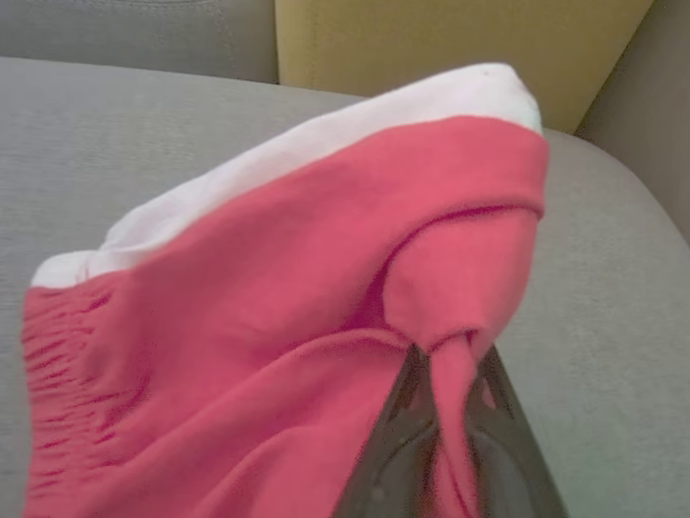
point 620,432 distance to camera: 7.8 inches
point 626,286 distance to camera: 10.3 inches
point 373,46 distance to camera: 15.9 inches
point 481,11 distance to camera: 14.6 inches
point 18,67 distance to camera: 12.1 inches
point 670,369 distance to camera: 8.9 inches
